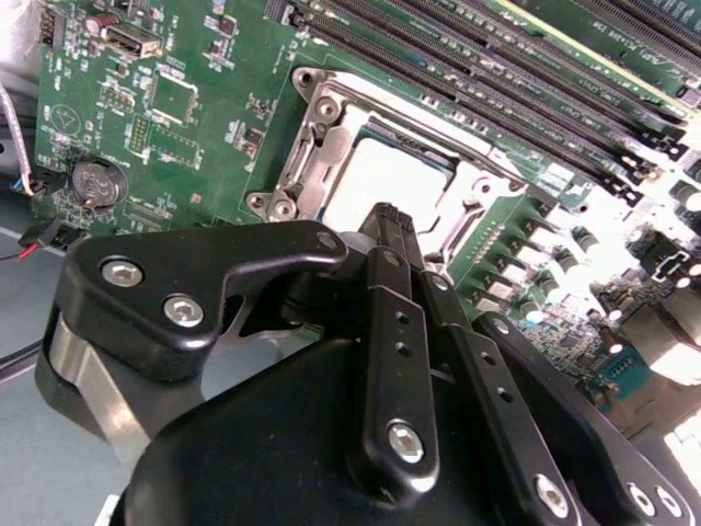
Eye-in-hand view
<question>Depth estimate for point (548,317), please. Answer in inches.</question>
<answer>8.4in.</answer>
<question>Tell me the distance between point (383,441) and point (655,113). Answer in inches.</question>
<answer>6.3in.</answer>
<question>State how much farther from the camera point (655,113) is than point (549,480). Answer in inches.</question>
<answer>3.4in.</answer>
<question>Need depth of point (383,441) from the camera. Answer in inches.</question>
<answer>2.5in.</answer>
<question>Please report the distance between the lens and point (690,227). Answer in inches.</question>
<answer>7.2in.</answer>
